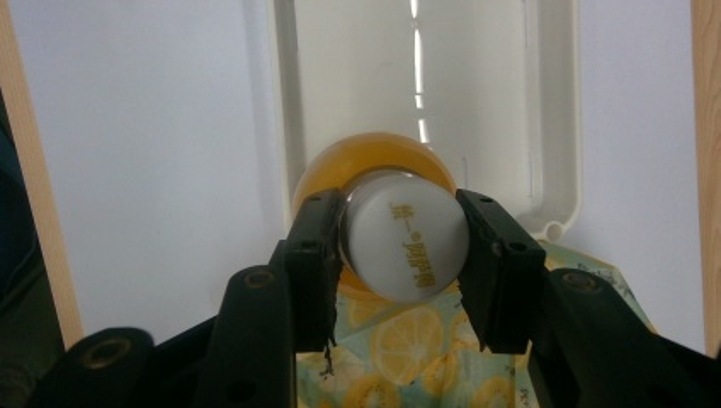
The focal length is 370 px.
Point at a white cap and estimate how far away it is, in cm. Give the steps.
Position in the image: (403, 238)
Edges: (344, 218), (465, 258)
Size in the image = √((465 - 344)² + (258 - 218)²) = 127 px
Actual size ≈ 3.2 cm
Depth = focal length · actual size / size in the image = 370 · 3.2 / 127 = 9.3 cm
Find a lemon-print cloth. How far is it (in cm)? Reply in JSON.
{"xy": [408, 359], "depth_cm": 19.5}
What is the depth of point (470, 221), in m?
0.093
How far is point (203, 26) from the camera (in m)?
0.242
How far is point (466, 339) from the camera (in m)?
0.237
